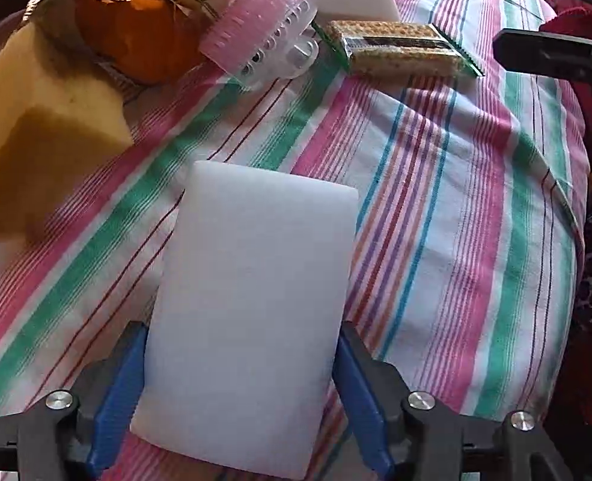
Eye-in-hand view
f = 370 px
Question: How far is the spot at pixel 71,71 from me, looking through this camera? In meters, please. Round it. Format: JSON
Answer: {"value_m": 0.11}

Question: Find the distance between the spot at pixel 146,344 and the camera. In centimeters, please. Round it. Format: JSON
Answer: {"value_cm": 11}

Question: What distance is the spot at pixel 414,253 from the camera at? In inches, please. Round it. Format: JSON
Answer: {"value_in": 7}

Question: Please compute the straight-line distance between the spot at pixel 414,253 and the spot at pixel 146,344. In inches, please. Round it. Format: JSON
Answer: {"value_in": 5}

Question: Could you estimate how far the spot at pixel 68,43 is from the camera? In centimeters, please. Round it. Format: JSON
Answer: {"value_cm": 11}

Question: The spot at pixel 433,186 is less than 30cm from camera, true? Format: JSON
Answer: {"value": true}

